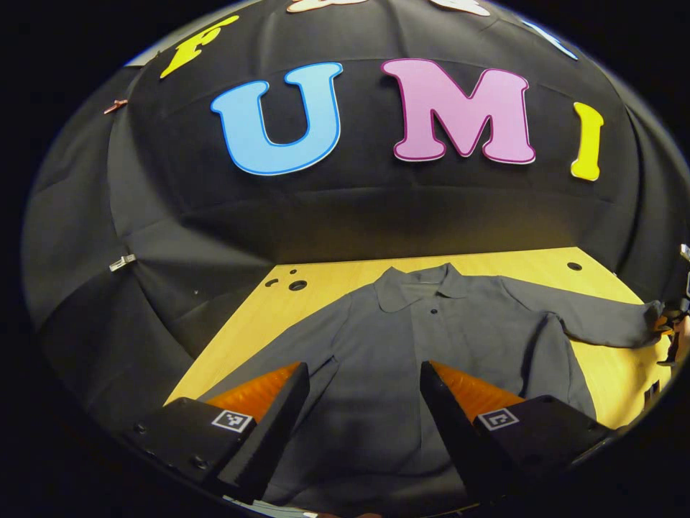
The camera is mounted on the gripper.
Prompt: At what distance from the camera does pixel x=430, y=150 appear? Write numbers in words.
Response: Forty-three centimetres

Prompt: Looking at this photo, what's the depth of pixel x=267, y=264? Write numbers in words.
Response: Seventy-five centimetres

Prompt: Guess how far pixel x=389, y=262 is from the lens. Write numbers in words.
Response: Sixty-five centimetres

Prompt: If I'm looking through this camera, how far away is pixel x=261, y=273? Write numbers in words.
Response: Seventy-seven centimetres

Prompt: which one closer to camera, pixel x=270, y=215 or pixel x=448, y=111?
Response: Pixel x=448, y=111

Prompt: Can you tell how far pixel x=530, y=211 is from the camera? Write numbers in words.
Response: Forty-seven centimetres

